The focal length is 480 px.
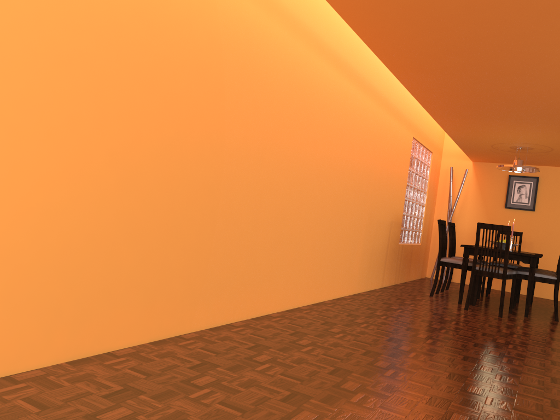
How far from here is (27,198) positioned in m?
1.60

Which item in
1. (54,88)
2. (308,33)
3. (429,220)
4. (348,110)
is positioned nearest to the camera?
(54,88)

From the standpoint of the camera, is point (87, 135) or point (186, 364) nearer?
point (87, 135)

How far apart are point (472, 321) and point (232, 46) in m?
2.82

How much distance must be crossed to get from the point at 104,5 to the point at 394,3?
1324 mm

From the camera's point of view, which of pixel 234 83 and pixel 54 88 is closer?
pixel 54 88

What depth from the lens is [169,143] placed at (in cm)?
214

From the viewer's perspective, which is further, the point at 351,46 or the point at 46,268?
the point at 351,46

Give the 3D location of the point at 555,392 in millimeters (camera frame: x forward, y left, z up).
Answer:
(2227, -1264, -840)

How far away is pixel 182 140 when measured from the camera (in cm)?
222

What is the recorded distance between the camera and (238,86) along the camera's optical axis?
2541 millimetres

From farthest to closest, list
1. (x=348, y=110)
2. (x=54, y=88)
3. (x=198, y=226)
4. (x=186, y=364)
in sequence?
(x=348, y=110) > (x=198, y=226) > (x=186, y=364) > (x=54, y=88)

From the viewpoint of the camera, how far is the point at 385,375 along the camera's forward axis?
7.06ft

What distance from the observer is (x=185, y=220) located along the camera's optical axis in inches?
90.4

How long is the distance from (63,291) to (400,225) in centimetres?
435

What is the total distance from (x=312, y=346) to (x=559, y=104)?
2634 mm

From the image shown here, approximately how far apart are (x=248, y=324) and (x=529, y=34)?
2129 mm

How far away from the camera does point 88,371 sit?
174 cm

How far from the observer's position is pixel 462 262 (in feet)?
15.5

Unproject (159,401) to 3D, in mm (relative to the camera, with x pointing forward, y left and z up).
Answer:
(1564, 389, -618)

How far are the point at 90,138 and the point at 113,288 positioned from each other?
1.99 feet

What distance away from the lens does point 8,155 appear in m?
1.53

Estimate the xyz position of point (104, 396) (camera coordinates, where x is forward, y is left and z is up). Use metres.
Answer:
(1.55, 0.56, -0.59)
